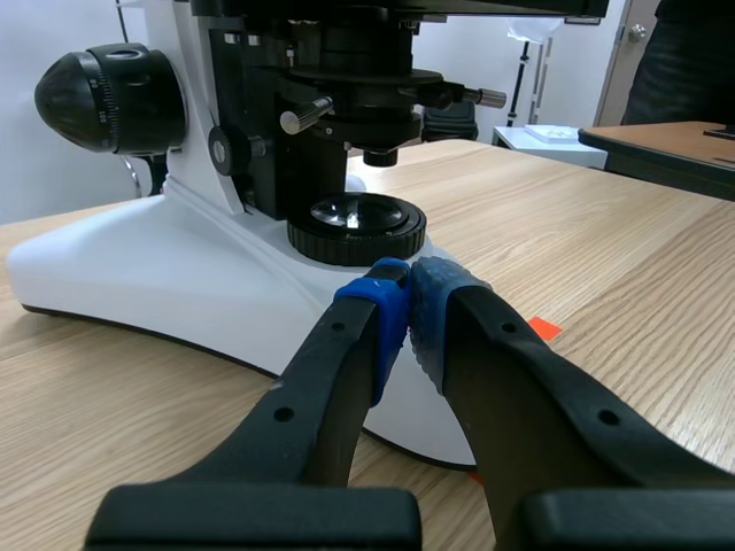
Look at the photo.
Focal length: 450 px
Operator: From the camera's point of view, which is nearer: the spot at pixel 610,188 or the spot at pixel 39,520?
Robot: It looks like the spot at pixel 39,520 is nearer.
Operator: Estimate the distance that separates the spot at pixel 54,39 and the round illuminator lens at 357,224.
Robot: I'd say 122.0 centimetres.
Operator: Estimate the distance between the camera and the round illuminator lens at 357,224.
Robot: Its depth is about 19.5 centimetres.
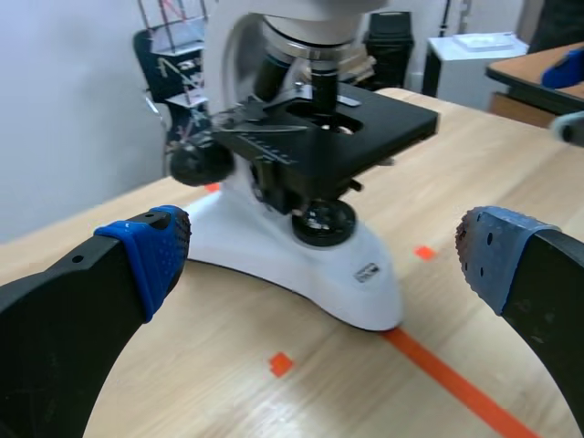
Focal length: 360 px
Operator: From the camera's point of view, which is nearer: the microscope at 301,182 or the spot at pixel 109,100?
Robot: It looks like the microscope at 301,182 is nearer.
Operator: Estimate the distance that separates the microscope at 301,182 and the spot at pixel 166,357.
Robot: I'd say 22.2 centimetres.
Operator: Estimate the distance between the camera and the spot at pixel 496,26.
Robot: Its depth is about 229.4 centimetres.
